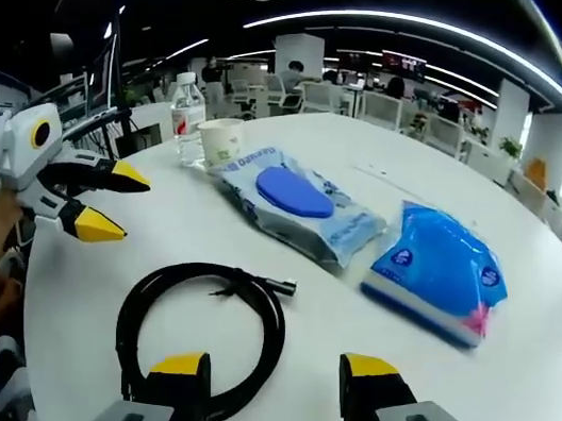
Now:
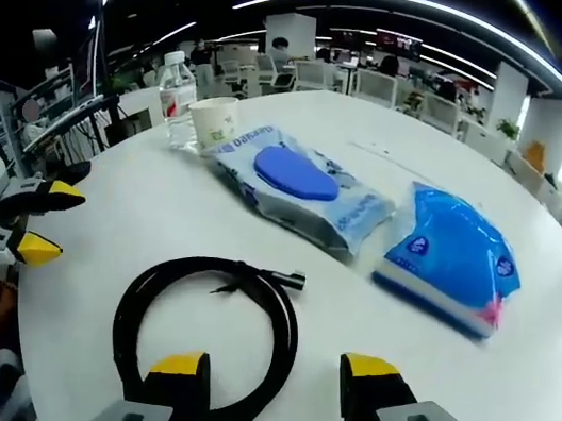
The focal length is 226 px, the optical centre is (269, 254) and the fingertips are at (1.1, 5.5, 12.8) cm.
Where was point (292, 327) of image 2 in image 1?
[281, 329]
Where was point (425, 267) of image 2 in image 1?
[409, 277]
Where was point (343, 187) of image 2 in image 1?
[338, 206]
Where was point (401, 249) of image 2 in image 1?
[386, 260]
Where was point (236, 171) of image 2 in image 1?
[239, 189]
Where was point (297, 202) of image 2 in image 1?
[294, 218]
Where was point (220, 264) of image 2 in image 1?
[219, 270]
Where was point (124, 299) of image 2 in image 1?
[128, 298]
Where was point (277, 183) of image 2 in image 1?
[276, 201]
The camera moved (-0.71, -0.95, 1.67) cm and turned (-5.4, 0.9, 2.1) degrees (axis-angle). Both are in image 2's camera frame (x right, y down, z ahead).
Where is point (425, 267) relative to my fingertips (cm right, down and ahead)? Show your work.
Match in image 1: (409, 277)
Lens distortion: too large to triangulate
Estimated depth ≈ 13.4 cm
Right of the camera ≈ 11.2 cm
Down from the camera ≈ 0.9 cm
Offset = (right, down, depth) - fingertips = (11.2, 0.9, 13.4) - (1.1, 5.5, 12.8) = (10.1, -4.6, 0.6) cm
Between the fingers? no
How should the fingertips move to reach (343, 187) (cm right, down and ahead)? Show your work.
Match in image 1: (338, 206)
Lens distortion: small
With the camera's turn undone = (338, 206) rotated by (5.4, -0.9, -2.1) degrees = (334, 181)
Disparity in x = 334 - 343 = -9 px, too small to triangulate
Estimated depth ≈ 24.5 cm
Right of the camera ≈ 8.6 cm
Down from the camera ≈ -7.8 cm
Offset = (right, down, depth) - fingertips = (8.6, -7.8, 24.5) - (1.1, 5.5, 12.8) = (7.5, -13.3, 11.7) cm
Between the fingers? no
